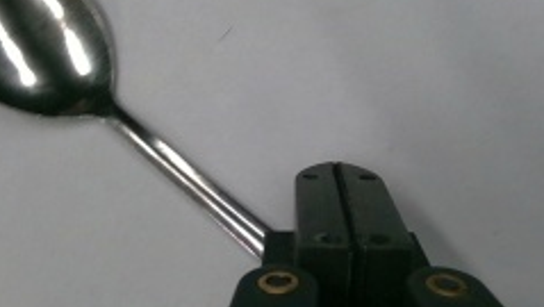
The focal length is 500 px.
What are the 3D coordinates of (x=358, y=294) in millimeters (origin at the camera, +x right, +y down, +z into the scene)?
(13, 22, 75)

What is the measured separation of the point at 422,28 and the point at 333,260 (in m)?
0.07

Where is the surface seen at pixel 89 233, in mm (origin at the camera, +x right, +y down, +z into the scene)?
(-43, 19, 118)

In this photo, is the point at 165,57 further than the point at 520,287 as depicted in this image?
Yes

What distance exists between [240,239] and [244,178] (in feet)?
0.05

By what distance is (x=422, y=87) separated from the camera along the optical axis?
11.6 centimetres

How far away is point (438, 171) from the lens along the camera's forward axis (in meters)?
0.11

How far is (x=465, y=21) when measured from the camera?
4.69 inches

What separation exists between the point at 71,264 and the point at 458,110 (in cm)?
9.7

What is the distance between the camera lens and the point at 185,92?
4.92 inches

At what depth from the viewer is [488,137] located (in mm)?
111

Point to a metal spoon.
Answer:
(17, 30)

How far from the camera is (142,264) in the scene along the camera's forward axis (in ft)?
0.37

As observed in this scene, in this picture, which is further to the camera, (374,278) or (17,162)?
(17,162)

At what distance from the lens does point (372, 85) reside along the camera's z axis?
11.8 centimetres

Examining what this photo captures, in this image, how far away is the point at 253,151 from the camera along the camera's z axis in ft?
0.39

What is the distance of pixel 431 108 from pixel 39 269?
0.327ft
